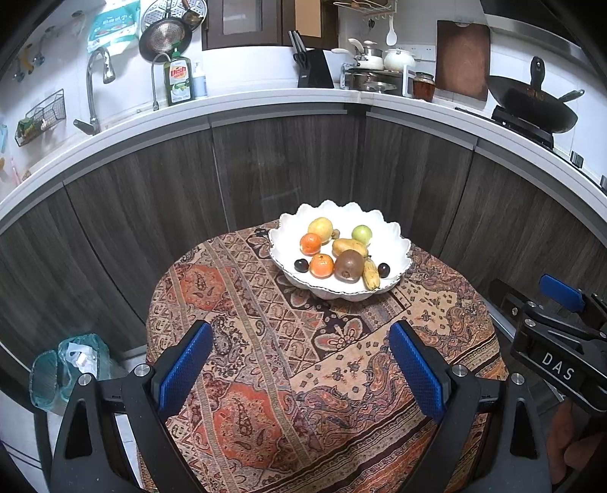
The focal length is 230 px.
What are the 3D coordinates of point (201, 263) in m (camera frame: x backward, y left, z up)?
(-0.487, 0.220, -0.015)

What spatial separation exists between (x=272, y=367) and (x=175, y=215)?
17.56 inches

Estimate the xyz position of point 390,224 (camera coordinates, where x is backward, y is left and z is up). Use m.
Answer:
(-0.492, -0.201, 0.073)

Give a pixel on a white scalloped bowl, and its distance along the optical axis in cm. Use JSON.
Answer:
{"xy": [398, 235], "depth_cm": 47.0}

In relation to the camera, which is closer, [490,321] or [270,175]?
[490,321]

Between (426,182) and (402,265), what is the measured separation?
25.7cm

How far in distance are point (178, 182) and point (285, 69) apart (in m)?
0.847

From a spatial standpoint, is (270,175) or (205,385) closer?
(205,385)

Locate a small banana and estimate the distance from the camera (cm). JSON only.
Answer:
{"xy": [371, 273], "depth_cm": 41.2}

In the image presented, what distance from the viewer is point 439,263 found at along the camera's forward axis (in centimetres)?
47.0

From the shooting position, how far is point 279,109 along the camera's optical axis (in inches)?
19.78

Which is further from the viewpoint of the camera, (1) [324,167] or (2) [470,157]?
(1) [324,167]

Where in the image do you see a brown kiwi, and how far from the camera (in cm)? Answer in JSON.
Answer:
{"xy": [349, 266], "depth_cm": 41.4}

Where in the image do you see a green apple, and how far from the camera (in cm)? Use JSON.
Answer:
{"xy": [360, 235], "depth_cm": 49.6}

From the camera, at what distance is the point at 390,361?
1.046 ft

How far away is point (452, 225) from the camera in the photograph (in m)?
0.486

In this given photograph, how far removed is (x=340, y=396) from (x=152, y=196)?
57.0 cm

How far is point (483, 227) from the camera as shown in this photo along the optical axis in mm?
407

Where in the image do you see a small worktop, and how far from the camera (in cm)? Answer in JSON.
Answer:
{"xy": [264, 379], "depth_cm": 30.1}

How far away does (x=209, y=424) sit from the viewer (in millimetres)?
240

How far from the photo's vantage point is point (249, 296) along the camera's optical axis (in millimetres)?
424

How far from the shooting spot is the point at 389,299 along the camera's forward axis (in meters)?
0.412
